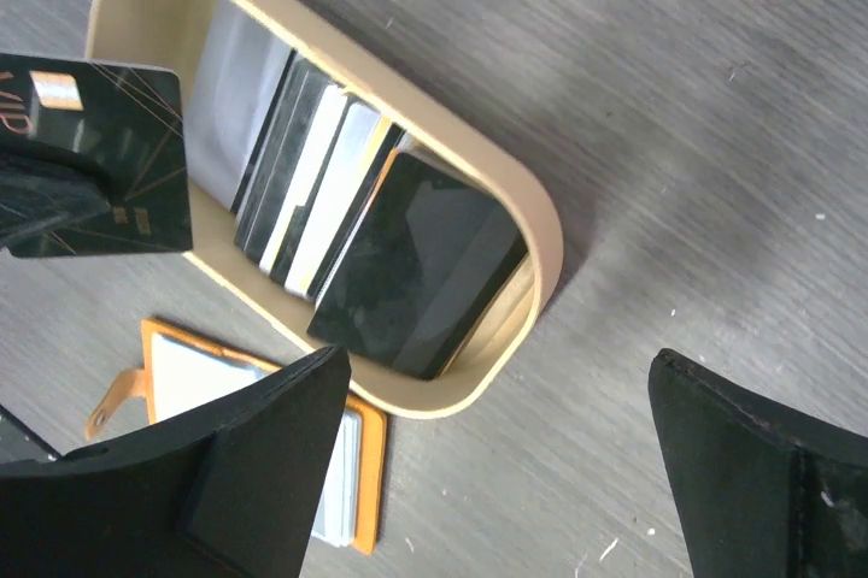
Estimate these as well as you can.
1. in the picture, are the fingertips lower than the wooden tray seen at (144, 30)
yes
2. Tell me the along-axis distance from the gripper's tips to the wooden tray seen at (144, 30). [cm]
~11.8 cm
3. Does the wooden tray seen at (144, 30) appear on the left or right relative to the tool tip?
left
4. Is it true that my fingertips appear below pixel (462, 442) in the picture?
no
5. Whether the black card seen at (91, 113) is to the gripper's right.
no
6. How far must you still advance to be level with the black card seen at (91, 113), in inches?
~2.2 in
